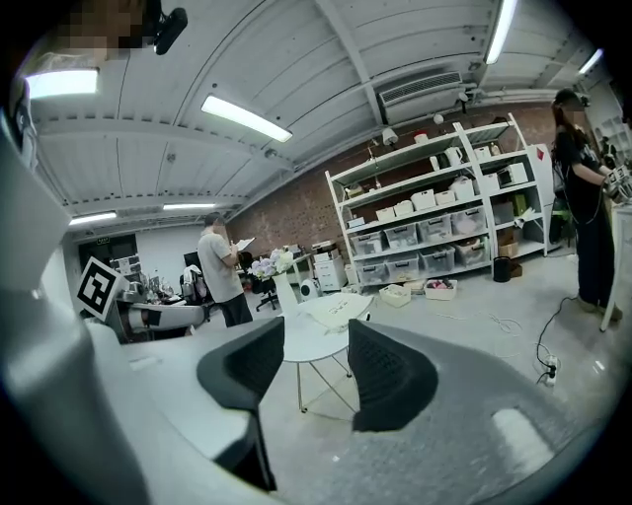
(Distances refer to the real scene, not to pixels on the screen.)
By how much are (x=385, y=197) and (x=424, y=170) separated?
0.77 m

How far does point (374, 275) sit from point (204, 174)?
11.826 feet

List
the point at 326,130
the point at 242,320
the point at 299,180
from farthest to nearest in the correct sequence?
1. the point at 299,180
2. the point at 326,130
3. the point at 242,320

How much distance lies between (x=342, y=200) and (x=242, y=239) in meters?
3.60

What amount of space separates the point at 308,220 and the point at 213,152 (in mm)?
2250

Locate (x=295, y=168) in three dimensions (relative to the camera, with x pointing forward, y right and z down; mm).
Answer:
(3056, -430, -1729)

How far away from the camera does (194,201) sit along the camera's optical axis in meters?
3.00

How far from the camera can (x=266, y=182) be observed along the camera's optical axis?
12.072 feet

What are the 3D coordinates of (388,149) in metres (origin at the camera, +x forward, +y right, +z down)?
(2.123, 1.238, -1.648)

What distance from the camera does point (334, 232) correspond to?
299.5cm

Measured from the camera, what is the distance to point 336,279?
254.9 cm

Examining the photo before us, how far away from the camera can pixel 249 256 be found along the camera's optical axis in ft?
9.51

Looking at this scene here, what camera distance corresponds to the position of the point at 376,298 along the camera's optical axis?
194.4cm

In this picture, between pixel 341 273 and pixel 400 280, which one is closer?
pixel 400 280

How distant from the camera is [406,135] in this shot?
6.233 ft

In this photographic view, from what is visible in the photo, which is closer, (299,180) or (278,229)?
(299,180)

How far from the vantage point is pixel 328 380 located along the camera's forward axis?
2.931ft

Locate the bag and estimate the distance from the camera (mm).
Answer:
(336, 309), 674 mm
